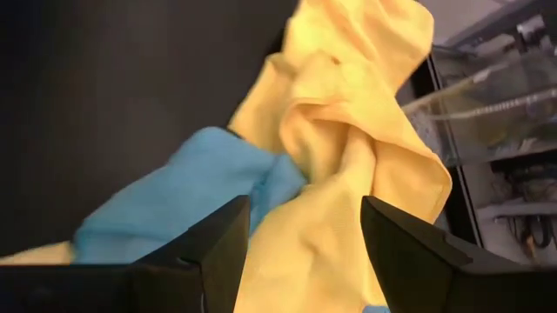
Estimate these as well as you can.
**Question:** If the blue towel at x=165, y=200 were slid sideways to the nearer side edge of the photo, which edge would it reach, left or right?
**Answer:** left

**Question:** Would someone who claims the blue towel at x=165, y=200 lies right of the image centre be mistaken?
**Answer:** yes

